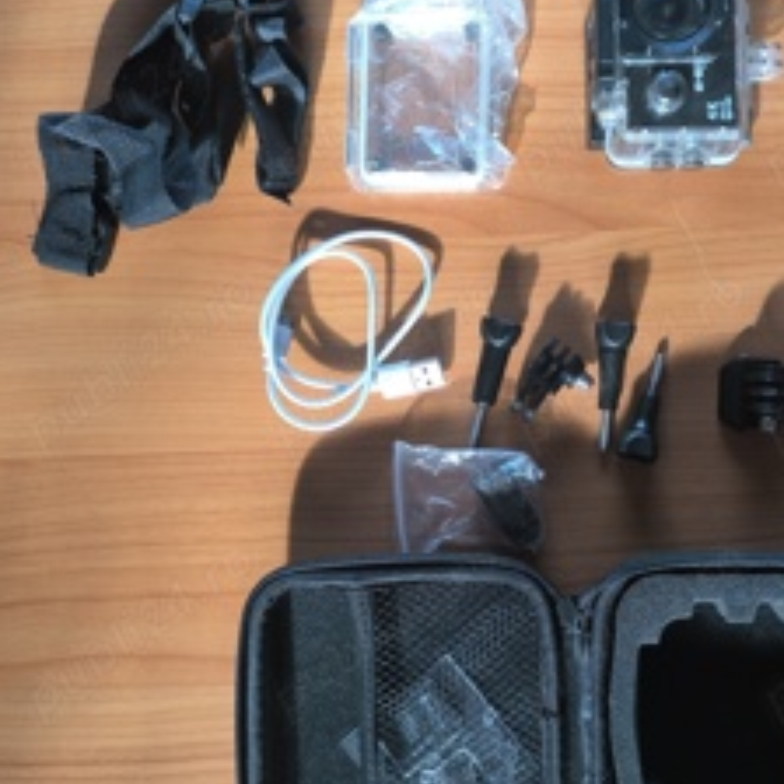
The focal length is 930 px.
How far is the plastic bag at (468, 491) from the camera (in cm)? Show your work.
Endpoints: (393, 497), (541, 497)
Physical span ≈ 5.5 cm
Apparent span = 541 - 393 = 148 px
Depth = focal length × physical span / apparent span = 930 × 5.5 / 148 = 34.6 cm
